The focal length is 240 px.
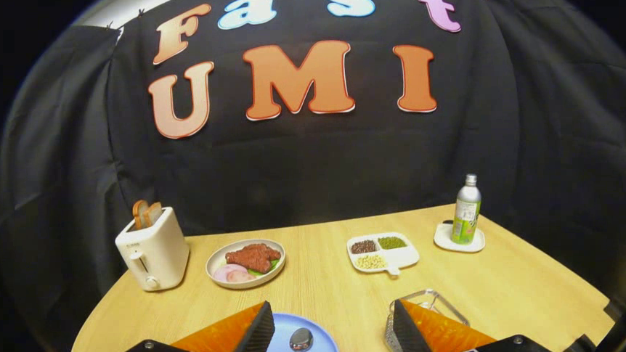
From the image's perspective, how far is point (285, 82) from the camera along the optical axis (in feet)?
2.294

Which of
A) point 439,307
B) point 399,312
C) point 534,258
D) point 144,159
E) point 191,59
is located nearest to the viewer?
point 399,312

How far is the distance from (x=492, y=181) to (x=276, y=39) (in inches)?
38.60

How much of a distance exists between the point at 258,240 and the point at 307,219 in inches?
9.62

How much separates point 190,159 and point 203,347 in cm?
81.7

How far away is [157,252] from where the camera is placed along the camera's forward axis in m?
0.412

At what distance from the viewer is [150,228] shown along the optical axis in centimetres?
42.7

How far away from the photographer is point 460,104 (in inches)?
27.29

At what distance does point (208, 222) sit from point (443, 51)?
44.28 inches

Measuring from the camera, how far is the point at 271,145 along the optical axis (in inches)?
29.62

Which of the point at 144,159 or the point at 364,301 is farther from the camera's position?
the point at 144,159

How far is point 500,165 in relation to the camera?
720 millimetres

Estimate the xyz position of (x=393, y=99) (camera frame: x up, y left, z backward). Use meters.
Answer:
(0.294, -0.252, -0.705)

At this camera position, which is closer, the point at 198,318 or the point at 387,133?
the point at 198,318

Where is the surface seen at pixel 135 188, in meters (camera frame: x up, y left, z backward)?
(-0.024, 0.756, -0.803)

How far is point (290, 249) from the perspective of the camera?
59.0cm

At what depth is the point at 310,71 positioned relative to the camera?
0.689 meters

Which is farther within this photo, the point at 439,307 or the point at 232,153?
the point at 232,153

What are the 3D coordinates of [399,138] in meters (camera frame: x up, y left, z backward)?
(0.146, -0.276, -0.736)

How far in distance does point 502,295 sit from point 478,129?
67.6cm

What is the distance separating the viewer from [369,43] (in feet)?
2.160

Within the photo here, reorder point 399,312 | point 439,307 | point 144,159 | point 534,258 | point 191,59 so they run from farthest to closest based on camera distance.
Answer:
point 144,159, point 191,59, point 534,258, point 439,307, point 399,312

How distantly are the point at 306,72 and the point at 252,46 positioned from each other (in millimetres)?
224
